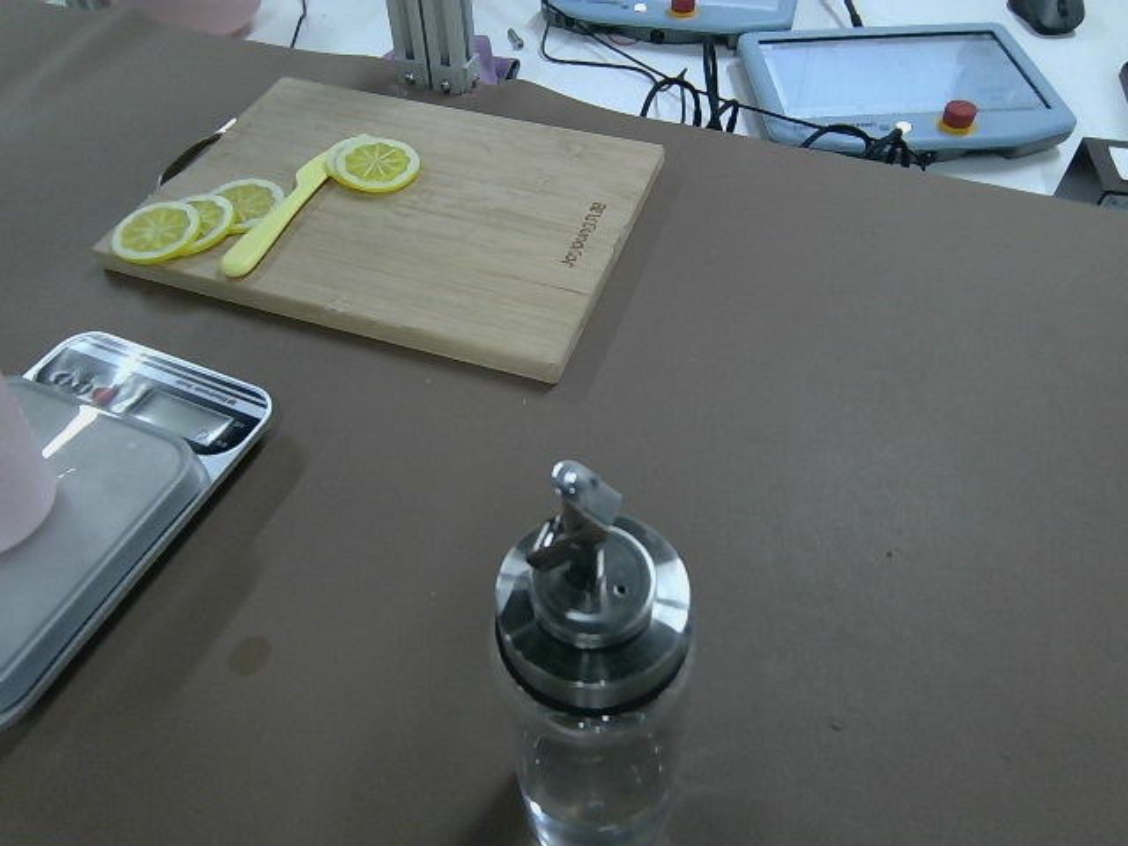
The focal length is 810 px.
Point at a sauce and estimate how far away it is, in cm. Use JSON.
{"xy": [589, 783], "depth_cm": 23.9}
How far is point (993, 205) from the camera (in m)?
0.581
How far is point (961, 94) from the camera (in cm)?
82.2
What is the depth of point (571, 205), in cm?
56.3
